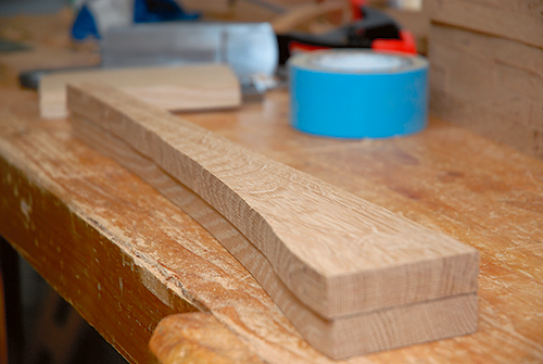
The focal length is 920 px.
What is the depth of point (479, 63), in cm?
82.4
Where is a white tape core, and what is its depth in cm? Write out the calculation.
Pixel: (360, 62)
Edge pixels: (311, 61), (409, 63)
Size in the image = √((409 - 311)² + (63 - 61)²) = 98 px
Physical size ≈ 9.3 cm
Distance from the camera = focal length × physical size / size in the image = 920 × 9.3 / 98 = 87.3 cm
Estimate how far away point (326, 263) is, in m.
0.524
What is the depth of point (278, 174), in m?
0.628
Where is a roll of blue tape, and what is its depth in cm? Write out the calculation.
Pixel: (358, 93)
Edge pixels: (290, 90), (427, 96)
Size in the image = √((427 - 290)² + (96 - 90)²) = 137 px
Physical size ≈ 12.3 cm
Distance from the camera = focal length × physical size / size in the image = 920 × 12.3 / 137 = 82.6 cm
